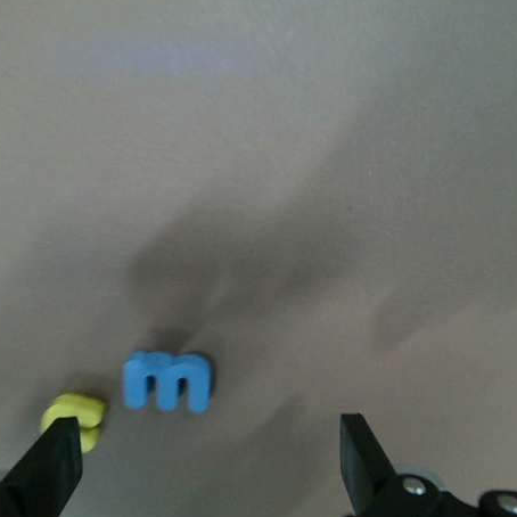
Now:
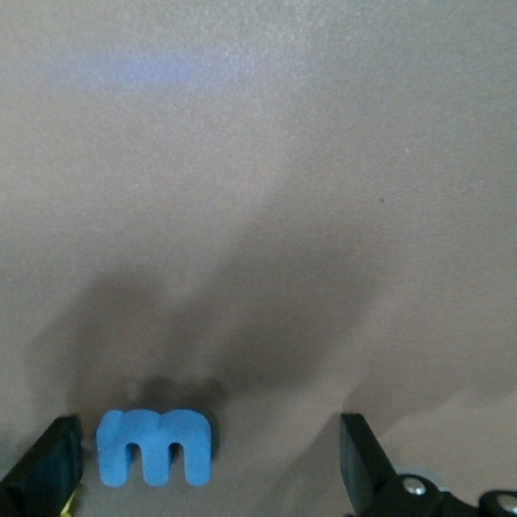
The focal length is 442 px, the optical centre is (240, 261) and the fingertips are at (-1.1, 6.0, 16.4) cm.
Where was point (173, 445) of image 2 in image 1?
[181, 380]
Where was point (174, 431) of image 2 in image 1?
[183, 368]
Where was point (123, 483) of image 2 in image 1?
[141, 406]
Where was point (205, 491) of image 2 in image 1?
[203, 418]
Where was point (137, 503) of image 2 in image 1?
[150, 425]
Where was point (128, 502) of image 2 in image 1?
[143, 423]
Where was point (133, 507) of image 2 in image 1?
[147, 427]
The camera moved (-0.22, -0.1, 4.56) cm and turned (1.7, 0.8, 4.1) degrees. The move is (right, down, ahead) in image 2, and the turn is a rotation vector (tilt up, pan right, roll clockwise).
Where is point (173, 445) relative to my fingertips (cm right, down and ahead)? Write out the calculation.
In image 1: (181, 380)
Lens distortion: small
With the camera's turn undone = (181, 380) rotated by (-1.7, -0.8, -4.1) degrees = (183, 399)
Parallax in y = 399 − 445 = -46 px
Pixels from centre = 399 − 261 = 138 px
Depth = (focal length × move down − pixels from centre × move ahead) / parallax = (442 × (-0.1) − 138 × 4.56) / (-46) = (-44.2 − 629.28) / (-46) = -673.48 / (-46) = 14.6 cm
Right of the camera = (x − centre x) × depth / focal length = (173 − 240) × 14.6 / 442 = -2.2 cm
Down from the camera = (y − centre y) × depth / focal length = (445 − 261) × 14.6 / 442 = 6.1 cm
Offset = (right, down, depth) − fingertips = (-2.2, 6.1, 14.6) − (-1.1, 6.0, 16.4) = (-1.1, 0.1, -1.8) cm
If I closed now, would that point be between the fingertips? yes
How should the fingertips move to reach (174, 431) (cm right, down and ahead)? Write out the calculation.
In image 1: (183, 368)
Lens distortion: small
With the camera's turn undone = (183, 368) rotated by (-1.7, -0.8, -4.1) degrees = (185, 386)
Parallax in y = 386 − 431 = -45 px
Pixels from centre = 386 − 261 = 125 px
Depth = (focal length × move down − pixels from centre × move ahead) / parallax = (442 × (-0.1) − 125 × 4.56) / (-45) = (-44.2 − 570) / (-45) = -614.2 / (-45) = 13.6 cm
Right of the camera = (x − centre x) × depth / focal length = (174 − 240) × 13.6 / 442 = -2.0 cm
Down from the camera = (y − centre y) × depth / focal length = (431 − 261) × 13.6 / 442 = 5.2 cm
Offset = (right, down, depth) − fingertips = (-2.0, 5.2, 13.6) − (-1.1, 6.0, 16.4) = (-0.9, -0.8, -2.8) cm
If I closed now, would that point be between the fingertips? maybe
